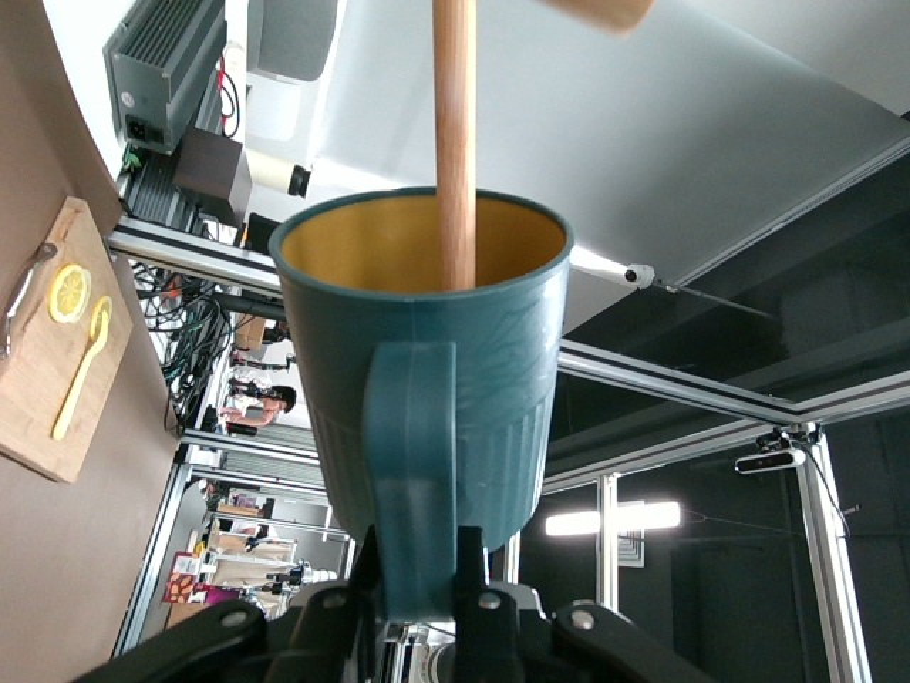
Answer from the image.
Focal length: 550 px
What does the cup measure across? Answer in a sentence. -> A gripper closing on the cup needs an opening of about 2.5 inches.
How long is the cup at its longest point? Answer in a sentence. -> The actual length of the cup is close to 4.5 inches.
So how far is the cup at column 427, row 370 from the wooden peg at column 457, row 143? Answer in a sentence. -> The straight-line distance between the cup and the wooden peg is 2.3 inches.
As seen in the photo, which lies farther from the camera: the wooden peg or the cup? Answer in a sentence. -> Of the two, the wooden peg and the cup, the farther is the wooden peg.
